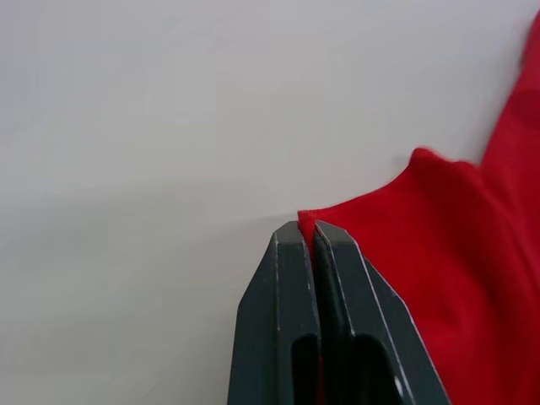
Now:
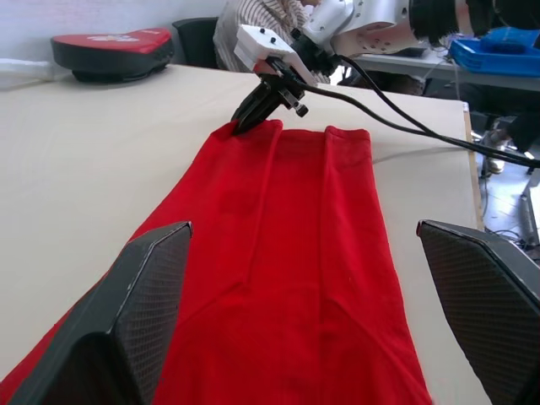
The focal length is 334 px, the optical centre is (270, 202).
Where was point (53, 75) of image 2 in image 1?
out of view
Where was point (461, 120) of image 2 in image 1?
out of view
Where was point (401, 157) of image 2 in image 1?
out of view
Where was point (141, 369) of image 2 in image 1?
on the gripper
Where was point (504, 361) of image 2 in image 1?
on the gripper
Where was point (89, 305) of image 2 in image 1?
on the gripper
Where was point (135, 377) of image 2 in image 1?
on the gripper
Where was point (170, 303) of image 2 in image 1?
on the gripper
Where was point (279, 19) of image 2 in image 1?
out of view
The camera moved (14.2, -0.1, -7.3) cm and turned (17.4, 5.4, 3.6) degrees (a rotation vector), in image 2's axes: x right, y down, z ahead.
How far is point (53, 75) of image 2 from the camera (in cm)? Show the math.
Match in image 1: out of view, so can't triangulate
Depth: about 63.7 cm
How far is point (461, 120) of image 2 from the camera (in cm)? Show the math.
Match in image 1: out of view, so can't triangulate
Depth: about 49.7 cm
